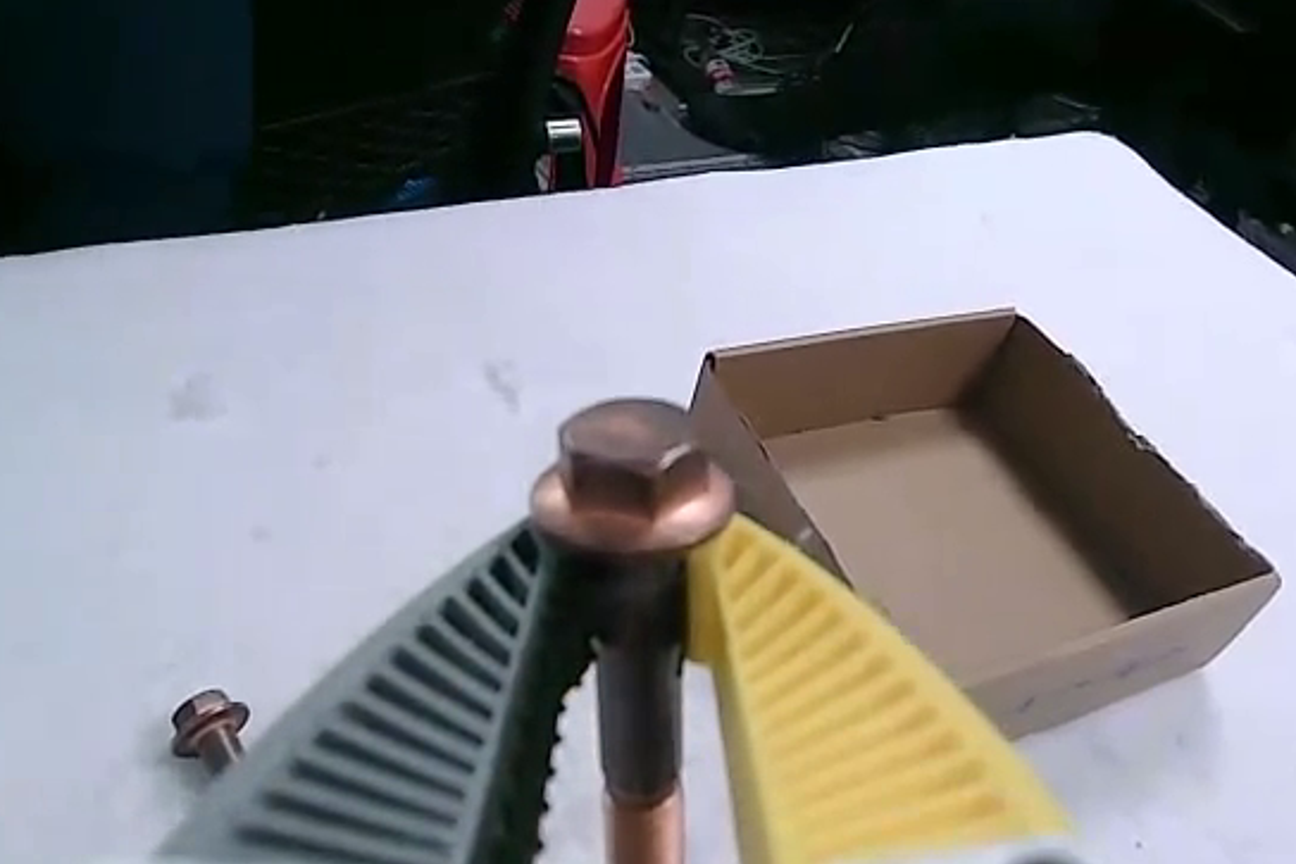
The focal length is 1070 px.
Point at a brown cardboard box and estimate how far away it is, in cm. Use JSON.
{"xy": [946, 460], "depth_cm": 45.3}
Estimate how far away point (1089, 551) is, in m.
0.425
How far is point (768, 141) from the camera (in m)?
1.871
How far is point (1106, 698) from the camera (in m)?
0.357
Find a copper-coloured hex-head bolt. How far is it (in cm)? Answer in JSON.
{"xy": [206, 722], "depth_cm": 28.9}
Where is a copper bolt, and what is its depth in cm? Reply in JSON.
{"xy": [634, 496], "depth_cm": 11.5}
